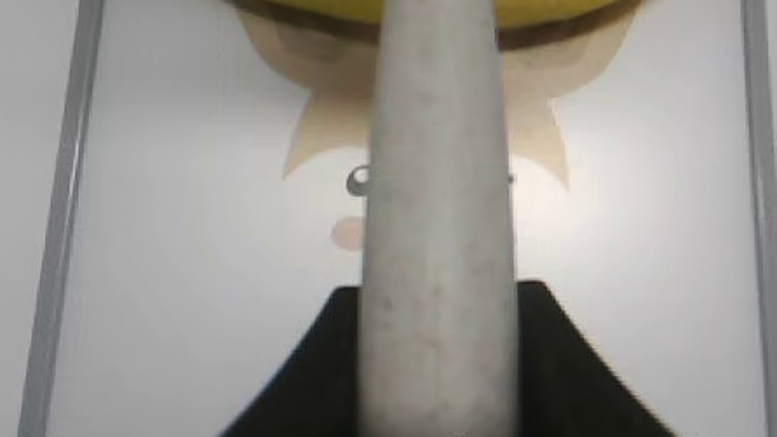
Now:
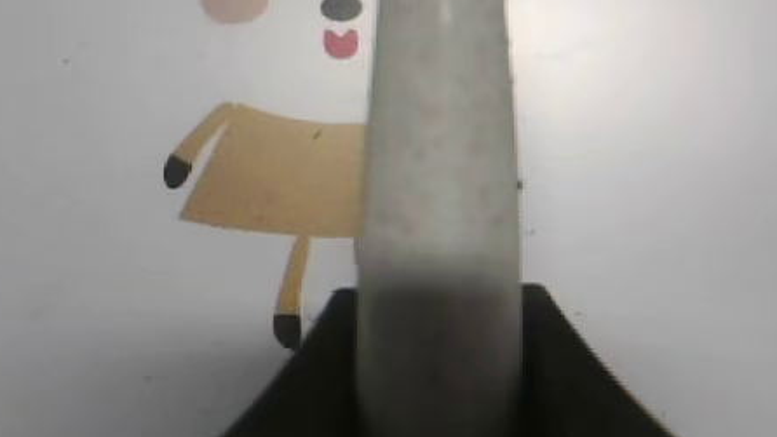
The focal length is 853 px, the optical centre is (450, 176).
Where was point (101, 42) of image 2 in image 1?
[264, 260]
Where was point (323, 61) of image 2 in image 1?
hidden
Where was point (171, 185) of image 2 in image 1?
hidden
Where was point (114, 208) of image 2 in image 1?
[267, 373]
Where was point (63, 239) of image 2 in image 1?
[232, 394]
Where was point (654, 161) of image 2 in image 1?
[628, 345]
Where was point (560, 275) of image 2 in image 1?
hidden
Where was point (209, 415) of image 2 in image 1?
out of view
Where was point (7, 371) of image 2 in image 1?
out of view
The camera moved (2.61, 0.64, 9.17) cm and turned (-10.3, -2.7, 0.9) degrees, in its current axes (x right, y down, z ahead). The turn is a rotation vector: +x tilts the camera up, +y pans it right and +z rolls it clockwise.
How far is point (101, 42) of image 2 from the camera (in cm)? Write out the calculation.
In image 1: (264, 260)
Lens distortion: small
Corrected for the turn = (264, 260) rotated by (10.3, 2.7, -0.9) degrees = (306, 109)
Parallax in x = 306 − 101 = 205 px
Pixels from centre = 306 − 450 = -144 px
Depth = (focal length × move right − pixels from centre × move ahead) / parallax = (853 × 2.61 − (-144) × 9.17) / 205 = (2226.33 − (-1320.48)) / 205 = 3546.81 / 205 = 17.3 cm
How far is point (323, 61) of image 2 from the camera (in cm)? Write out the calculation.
In image 1: hidden, so can't triangulate
Estimated depth ≈ 17.3 cm
